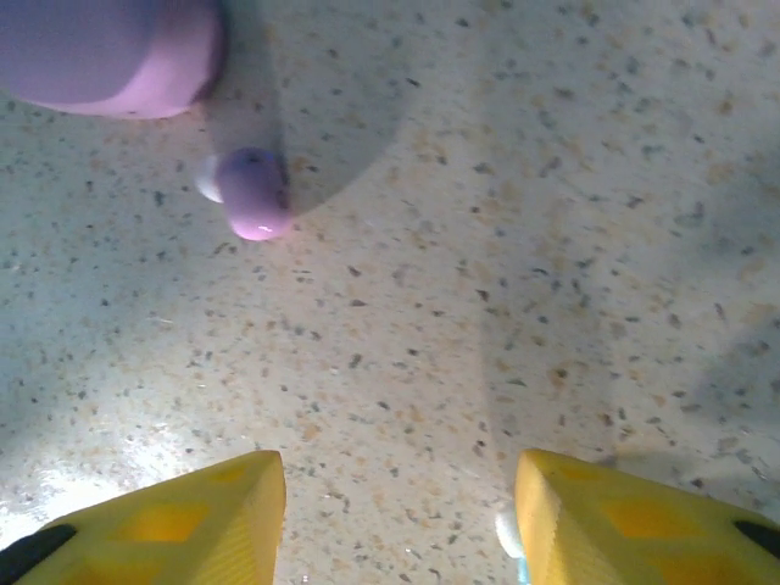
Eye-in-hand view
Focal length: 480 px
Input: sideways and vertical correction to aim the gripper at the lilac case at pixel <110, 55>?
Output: 6.2 centimeters left, then 7.4 centimeters up
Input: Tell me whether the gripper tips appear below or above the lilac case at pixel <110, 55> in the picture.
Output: below
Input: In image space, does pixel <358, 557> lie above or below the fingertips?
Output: below
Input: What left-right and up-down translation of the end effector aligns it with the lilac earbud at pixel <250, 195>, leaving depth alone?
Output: 3.3 centimeters left, then 4.5 centimeters up
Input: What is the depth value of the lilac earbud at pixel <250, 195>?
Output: 10.7 centimeters
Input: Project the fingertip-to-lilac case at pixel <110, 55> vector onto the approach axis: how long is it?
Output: 4.5 centimeters
